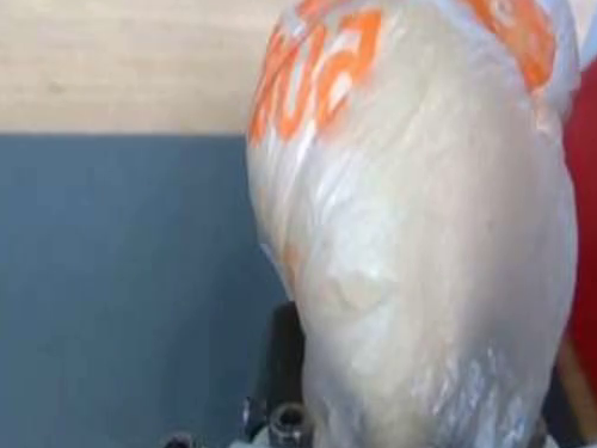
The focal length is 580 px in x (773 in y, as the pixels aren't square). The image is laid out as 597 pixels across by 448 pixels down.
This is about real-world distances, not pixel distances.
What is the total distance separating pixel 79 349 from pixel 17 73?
5.13 inches

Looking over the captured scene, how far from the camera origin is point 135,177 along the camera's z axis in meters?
0.222

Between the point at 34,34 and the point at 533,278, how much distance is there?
0.856 feet

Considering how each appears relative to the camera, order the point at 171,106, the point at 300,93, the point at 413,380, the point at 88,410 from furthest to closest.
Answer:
the point at 171,106
the point at 88,410
the point at 300,93
the point at 413,380

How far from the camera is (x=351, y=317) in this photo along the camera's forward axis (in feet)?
0.305

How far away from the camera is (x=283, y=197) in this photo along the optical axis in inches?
4.28

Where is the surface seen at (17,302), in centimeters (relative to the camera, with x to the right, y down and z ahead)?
(-8.7, 1.9, 18.2)

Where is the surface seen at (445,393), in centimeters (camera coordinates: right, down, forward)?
(2.3, 2.0, 8.9)

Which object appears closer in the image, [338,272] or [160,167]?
[338,272]

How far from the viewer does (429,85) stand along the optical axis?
3.83 inches

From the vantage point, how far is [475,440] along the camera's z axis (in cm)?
9.0

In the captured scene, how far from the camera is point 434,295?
89 mm

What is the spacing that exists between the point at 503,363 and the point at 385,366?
0.020 metres

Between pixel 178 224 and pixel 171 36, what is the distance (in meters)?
0.111

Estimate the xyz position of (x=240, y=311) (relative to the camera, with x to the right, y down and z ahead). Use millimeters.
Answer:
(-18, 21, 186)

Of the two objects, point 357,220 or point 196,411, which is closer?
point 357,220

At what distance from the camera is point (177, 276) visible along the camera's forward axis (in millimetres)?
193

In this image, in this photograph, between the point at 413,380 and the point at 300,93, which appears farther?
the point at 300,93

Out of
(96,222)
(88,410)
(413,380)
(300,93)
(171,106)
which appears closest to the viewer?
(413,380)

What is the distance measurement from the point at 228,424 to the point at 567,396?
4.00 inches

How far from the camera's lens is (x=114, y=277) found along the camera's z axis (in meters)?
0.191

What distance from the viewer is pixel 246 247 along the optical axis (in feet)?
0.668
